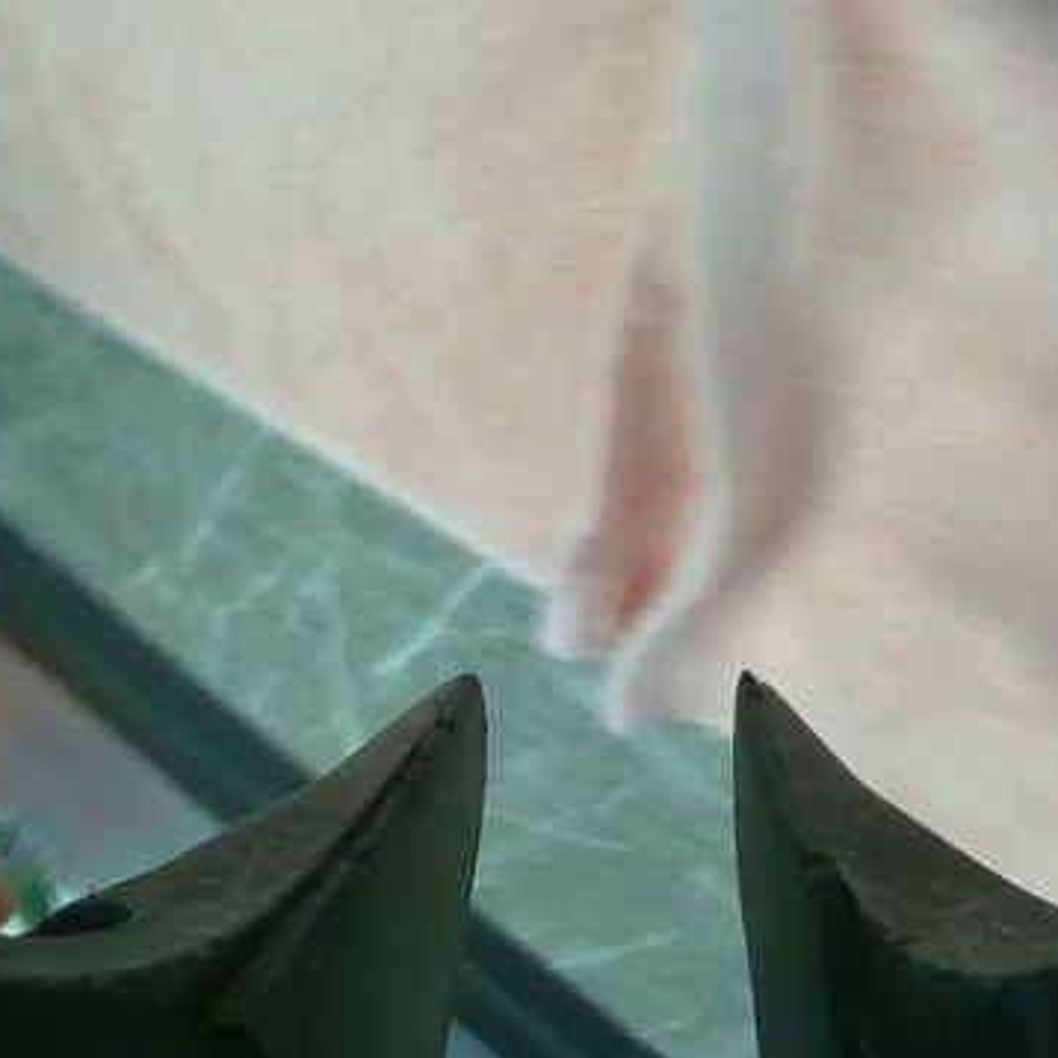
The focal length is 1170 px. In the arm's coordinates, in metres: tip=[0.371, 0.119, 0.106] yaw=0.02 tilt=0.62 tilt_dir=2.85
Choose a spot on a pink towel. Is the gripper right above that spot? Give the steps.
Pink towel: at (982, 332)
Spot straight below the gripper: (894, 407)
Gap right in the picture ≈ 0.012 m
Gap up in the picture ≈ 0.018 m
Picture right, in the arm's axes = (cos(yaw), sin(yaw)) = (cos(0.02), sin(0.02)) = (1.000, 0.020)
Picture up, in the arm's axes = (-sin(yaw), cos(yaw)) = (-0.020, 1.000)
Move = gap right × picture right + gap up × picture up = 0.012 × (1.000, 0.020) + 0.018 × (-0.020, 1.000) = (0.012, 0.018) m
Goal = tip + move = (0.371, 0.119) + (0.012, 0.018) = (0.383, 0.137) m
Distance to move = √(0.012² + 0.018²) = 0.022 m
Lined up (within 0.02 m)? 0.022 ≥ 0.02, so no
